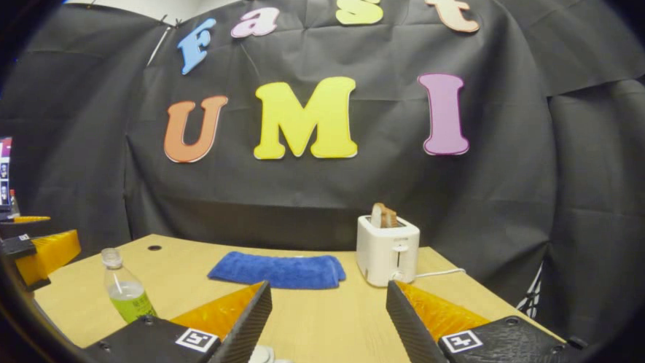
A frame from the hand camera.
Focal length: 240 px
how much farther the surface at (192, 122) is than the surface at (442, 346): 80.2 centimetres
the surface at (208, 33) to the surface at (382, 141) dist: 103.8 centimetres
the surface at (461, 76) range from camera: 64.7 centimetres
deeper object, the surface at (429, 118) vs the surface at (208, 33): the surface at (208, 33)
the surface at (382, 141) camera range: 71.2 centimetres
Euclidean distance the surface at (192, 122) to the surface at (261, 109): 32.2 centimetres
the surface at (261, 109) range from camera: 80.6 centimetres
